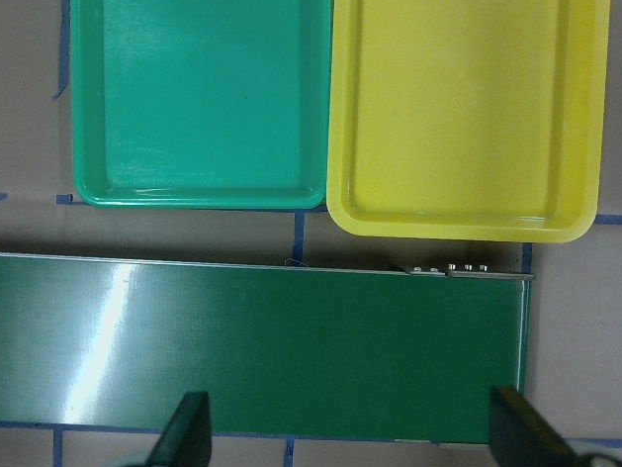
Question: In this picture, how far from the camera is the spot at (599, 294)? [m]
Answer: 0.472 m

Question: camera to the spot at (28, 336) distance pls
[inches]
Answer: 16.0 in

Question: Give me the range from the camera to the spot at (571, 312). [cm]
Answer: 47.3 cm

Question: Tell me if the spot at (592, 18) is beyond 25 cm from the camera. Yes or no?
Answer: yes

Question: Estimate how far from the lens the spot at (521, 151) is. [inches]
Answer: 18.2 in

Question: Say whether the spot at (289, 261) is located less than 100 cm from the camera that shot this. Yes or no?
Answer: yes

